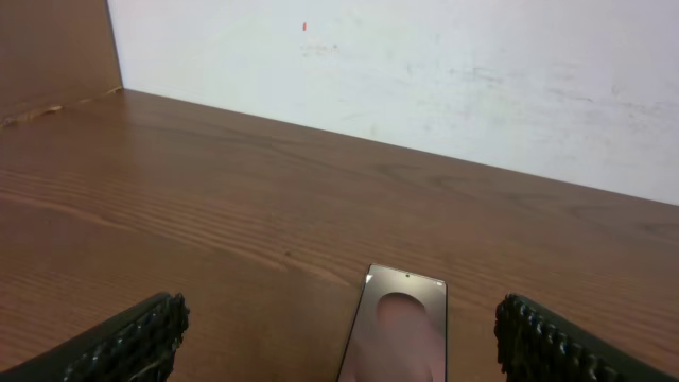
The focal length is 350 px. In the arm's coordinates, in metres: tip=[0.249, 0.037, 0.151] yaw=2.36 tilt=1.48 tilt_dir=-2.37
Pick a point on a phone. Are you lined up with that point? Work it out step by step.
Phone: pixel (397, 344)
Spot straight below the gripper: below the image
Offset right in the image ~ 0.070 m
Offset up in the image ~ 0.109 m
Image right, in the arm's axes = (cos(yaw), sin(yaw)) = (cos(2.36), sin(2.36)) = (-0.710, 0.704)
Image up, in the arm's axes = (-sin(yaw), cos(yaw)) = (-0.704, -0.710)
Move = offset right * image right + offset up * image up = 0.070 * (-0.710, 0.704) + 0.109 * (-0.704, -0.710) = (-0.126, -0.028) m
New position = tip + move = (0.249, 0.037) + (-0.126, -0.028) = (0.123, 0.009) m
Distance to move = sqrt((-0.126)**2 + (-0.028)**2) = 0.129 m
Lined up (within 0.02 m)? 0.129 >= 0.02, so no
